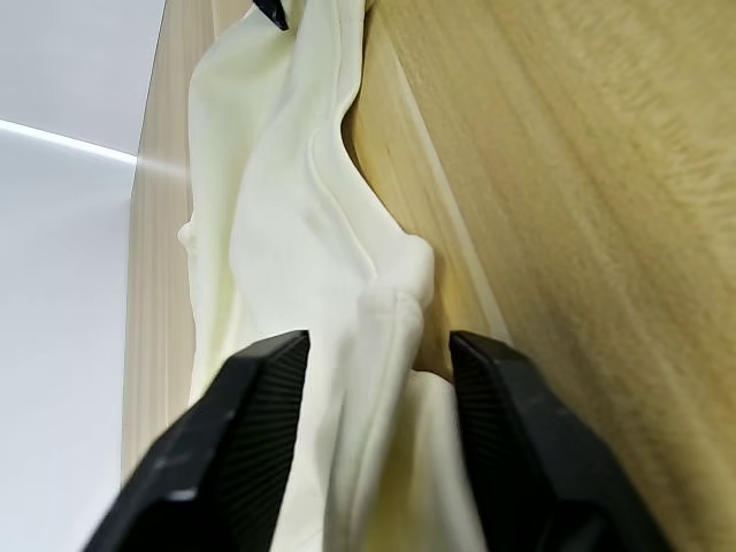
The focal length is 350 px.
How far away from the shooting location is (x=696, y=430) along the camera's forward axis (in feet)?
0.209

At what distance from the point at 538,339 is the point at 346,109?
12.3 cm

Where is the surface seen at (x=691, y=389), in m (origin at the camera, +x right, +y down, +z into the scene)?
(0.060, 0.016, 0.065)

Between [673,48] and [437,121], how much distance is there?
0.063 metres

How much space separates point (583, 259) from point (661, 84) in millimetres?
38

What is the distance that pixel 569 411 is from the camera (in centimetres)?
6.2

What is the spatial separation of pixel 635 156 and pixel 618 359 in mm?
43

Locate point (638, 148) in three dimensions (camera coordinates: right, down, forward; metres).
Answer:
(0.056, -0.032, 0.073)

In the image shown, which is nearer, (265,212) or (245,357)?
(245,357)

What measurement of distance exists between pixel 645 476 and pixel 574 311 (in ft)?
0.116

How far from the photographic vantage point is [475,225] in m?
0.103

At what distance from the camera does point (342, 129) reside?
15.1 cm

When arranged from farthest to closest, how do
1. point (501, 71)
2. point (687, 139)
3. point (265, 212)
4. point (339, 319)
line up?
1. point (265, 212)
2. point (339, 319)
3. point (501, 71)
4. point (687, 139)

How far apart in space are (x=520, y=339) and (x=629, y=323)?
24 mm

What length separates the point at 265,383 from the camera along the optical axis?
0.070 m

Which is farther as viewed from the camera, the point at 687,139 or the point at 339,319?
the point at 339,319

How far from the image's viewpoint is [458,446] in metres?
0.084

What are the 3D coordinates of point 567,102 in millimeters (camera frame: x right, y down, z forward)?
(47, -48, 85)

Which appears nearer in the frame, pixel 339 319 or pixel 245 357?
pixel 245 357

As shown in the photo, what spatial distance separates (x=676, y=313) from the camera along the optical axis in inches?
2.64

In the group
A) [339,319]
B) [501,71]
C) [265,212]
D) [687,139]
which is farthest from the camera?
[265,212]

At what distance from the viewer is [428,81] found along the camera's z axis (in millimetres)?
123

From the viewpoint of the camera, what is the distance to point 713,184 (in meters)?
0.062
